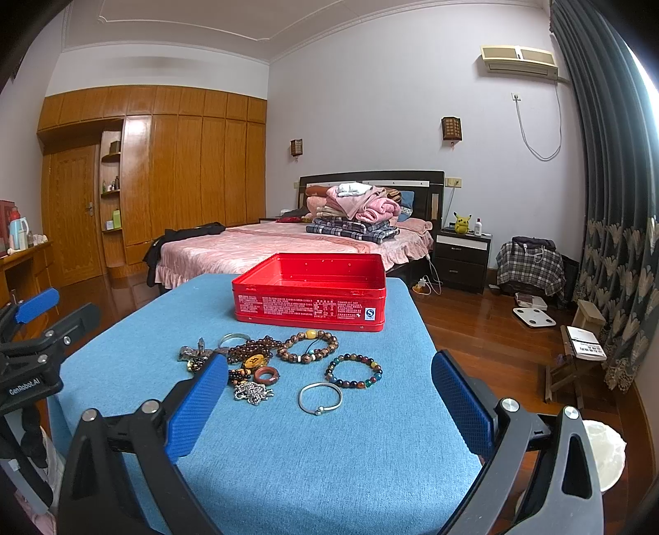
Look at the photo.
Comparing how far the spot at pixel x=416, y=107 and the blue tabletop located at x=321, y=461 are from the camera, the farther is the spot at pixel x=416, y=107.
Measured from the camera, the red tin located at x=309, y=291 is 0.4 meters away.
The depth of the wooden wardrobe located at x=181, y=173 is 2.7 meters.
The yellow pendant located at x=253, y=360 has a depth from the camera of 0.3 meters.
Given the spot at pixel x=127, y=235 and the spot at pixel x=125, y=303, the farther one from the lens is the spot at pixel x=127, y=235.
